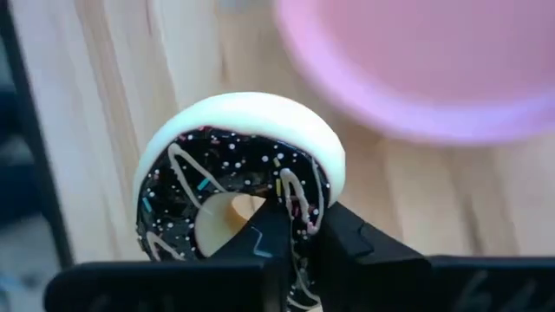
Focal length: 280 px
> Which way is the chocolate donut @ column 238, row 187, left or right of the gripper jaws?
left
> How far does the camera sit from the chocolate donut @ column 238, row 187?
8.5 centimetres
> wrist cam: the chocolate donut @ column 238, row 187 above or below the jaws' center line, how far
up by 1.7 centimetres
